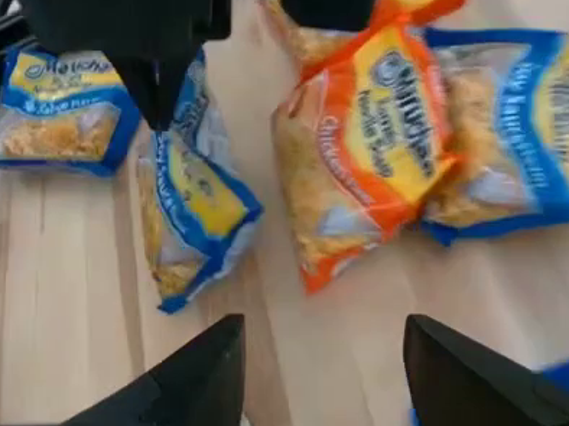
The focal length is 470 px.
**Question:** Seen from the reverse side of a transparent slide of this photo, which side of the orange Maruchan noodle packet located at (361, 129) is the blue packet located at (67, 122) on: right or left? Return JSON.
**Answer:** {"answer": "right"}

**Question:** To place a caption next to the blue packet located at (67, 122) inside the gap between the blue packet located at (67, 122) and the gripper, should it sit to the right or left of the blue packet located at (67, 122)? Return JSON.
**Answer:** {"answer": "right"}

